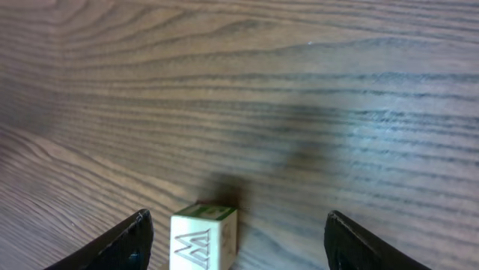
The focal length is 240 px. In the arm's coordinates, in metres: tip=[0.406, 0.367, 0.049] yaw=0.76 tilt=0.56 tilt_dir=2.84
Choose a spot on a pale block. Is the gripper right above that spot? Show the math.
Pale block: at (203, 223)
Where the gripper would land: (263, 196)
Offset right in the picture ≈ -0.025 m
Offset up in the picture ≈ -0.009 m
Picture right, in the arm's axes = (cos(yaw), sin(yaw)) = (cos(0.76), sin(0.76)) = (0.725, 0.689)
Picture up, in the arm's axes = (-sin(yaw), cos(yaw)) = (-0.689, 0.725)
Move = offset right × picture right + offset up × picture up = -0.025 × (0.725, 0.689) + (-0.009) × (-0.689, 0.725) = (-0.012, -0.024) m
New position = tip + move = (0.406, 0.367) + (-0.012, -0.024) = (0.394, 0.343) m
Length of the move = √((-0.012)² + (-0.024)²) = 0.027 m
Lined up (within 0.02 m)? 0.027 ≥ 0.02, so no
